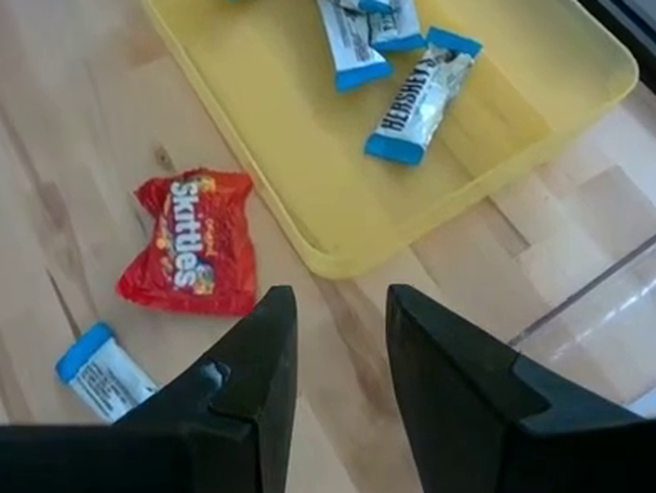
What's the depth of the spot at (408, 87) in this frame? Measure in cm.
31.2 centimetres

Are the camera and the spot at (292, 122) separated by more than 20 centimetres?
yes

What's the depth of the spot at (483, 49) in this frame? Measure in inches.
13.3 inches

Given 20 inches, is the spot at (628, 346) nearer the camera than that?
yes

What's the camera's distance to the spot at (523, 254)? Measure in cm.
29.7 centimetres

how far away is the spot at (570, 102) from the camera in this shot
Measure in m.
0.322 metres

